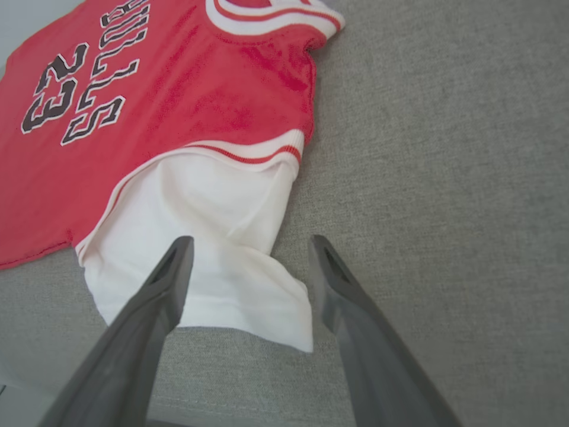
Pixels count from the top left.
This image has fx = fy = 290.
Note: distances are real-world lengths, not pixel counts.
Question: how far between point x=24, y=20 and point x=208, y=336
Round it. Reply in plain English.
Answer: Approximately 75 centimeters.

Question: Judging by depth only, is the jersey at x=148, y=118 nearer to the viewer than point x=340, y=52? (yes/no)
Answer: no

Question: What is the direct line distance between the jersey at x=148, y=118 and point x=284, y=164? Round it. Reply in plain English.
Answer: Around 11 centimeters, point to point.

